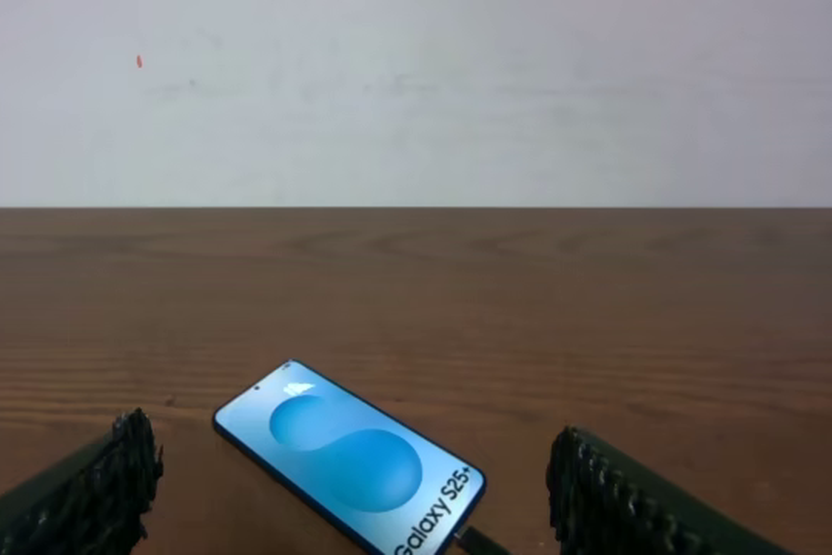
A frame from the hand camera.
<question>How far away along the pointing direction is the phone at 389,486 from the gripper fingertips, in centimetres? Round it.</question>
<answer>Approximately 12 cm</answer>
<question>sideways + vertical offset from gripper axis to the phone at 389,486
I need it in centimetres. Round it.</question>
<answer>2 cm right / 15 cm down</answer>
